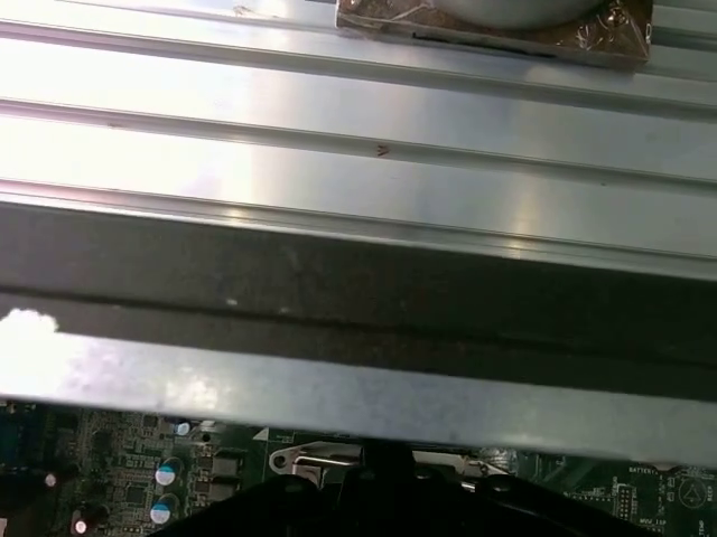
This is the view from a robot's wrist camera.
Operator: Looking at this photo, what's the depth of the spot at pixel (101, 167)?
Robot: 0.219 meters
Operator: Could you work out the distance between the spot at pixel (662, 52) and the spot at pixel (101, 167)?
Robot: 0.295 meters
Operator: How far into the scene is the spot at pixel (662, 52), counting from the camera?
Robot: 0.231 meters
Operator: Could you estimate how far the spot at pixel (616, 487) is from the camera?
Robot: 0.190 meters
